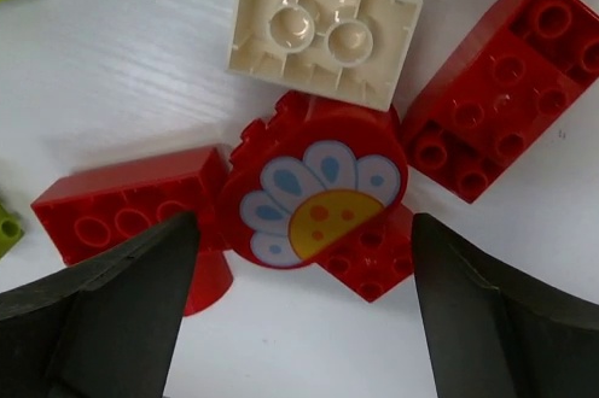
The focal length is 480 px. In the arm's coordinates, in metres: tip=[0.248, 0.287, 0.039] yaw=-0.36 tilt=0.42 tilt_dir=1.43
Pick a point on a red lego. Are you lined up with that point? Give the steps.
Red lego: at (319, 171)
Where the gripper would land: (302, 223)
Gap right in the picture ~ 0.006 m
Gap up in the picture ~ 0.020 m
Picture right, in the arm's axes = (cos(yaw), sin(yaw)) = (cos(-0.36), sin(-0.36)) = (0.936, -0.352)
Picture up, in the arm's axes = (-sin(yaw), cos(yaw)) = (0.352, 0.936)
Move = gap right * picture right + gap up * picture up = 0.006 * (0.936, -0.352) + 0.020 * (0.352, 0.936) = (0.013, 0.017) m
Target = tip + move = (0.248, 0.287) + (0.013, 0.017) = (0.261, 0.304) m
Distance to move = sqrt(0.013**2 + 0.017**2) = 0.021 m
Lined up (within 0.02 m)? 0.021 >= 0.02, so no
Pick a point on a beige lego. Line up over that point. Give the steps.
Beige lego: at (325, 30)
Where the gripper would land: (302, 223)
Gap right in the picture ~ 0.006 m
Gap up in the picture ~ 0.058 m
Picture right, in the arm's axes = (cos(yaw), sin(yaw)) = (cos(-0.36), sin(-0.36)) = (0.936, -0.352)
Picture up, in the arm's axes = (-sin(yaw), cos(yaw)) = (0.352, 0.936)
Move = gap right * picture right + gap up * picture up = 0.006 * (0.936, -0.352) + 0.058 * (0.352, 0.936) = (0.026, 0.052) m
Target = tip + move = (0.248, 0.287) + (0.026, 0.052) = (0.274, 0.339) m
Distance to move = sqrt(0.026**2 + 0.052**2) = 0.058 m
Lined up to begin with (within 0.02 m)? 0.058 >= 0.02, so no
